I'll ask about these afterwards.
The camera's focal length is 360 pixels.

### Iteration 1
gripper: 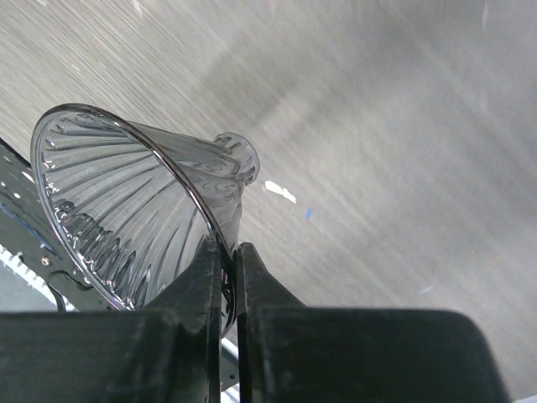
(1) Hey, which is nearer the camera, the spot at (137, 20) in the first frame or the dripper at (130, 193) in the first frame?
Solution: The dripper at (130, 193) in the first frame

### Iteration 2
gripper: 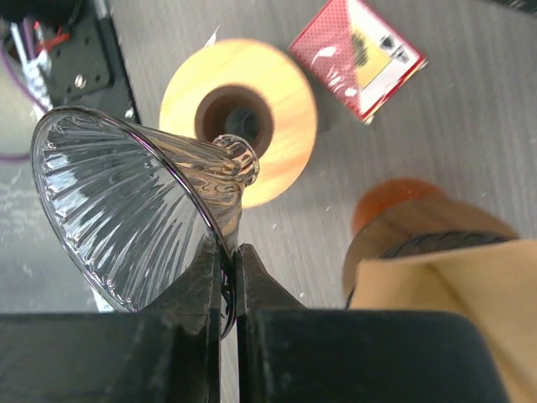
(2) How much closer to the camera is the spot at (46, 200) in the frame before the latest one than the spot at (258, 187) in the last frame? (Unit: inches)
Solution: 4.3 inches

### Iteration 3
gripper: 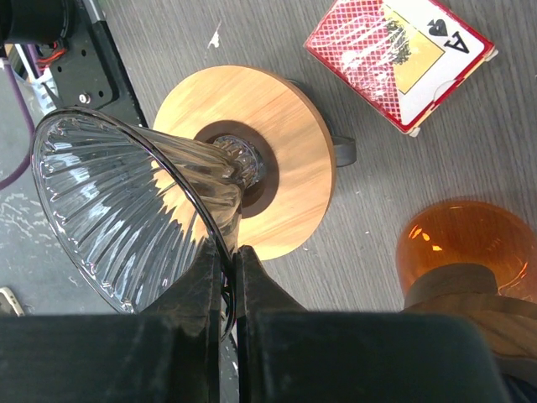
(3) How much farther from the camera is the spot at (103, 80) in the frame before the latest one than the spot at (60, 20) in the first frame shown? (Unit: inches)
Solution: 4.5 inches
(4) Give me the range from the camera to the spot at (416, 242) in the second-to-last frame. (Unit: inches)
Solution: Approx. 7.9 inches
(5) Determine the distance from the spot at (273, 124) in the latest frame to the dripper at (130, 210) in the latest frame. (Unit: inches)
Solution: Approx. 3.4 inches
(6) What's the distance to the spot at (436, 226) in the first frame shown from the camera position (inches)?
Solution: Approx. 11.1 inches
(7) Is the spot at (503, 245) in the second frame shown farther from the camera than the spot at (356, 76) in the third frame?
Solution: No
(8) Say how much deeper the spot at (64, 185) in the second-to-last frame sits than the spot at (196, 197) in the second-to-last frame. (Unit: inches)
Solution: Approx. 1.5 inches
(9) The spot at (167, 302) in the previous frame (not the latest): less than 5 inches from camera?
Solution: Yes
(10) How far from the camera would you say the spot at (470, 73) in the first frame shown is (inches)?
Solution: Approx. 9.3 inches
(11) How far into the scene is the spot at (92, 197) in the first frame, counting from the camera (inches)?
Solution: Approx. 6.6 inches
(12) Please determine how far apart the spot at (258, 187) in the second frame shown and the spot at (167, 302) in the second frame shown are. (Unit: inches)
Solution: Approx. 7.5 inches
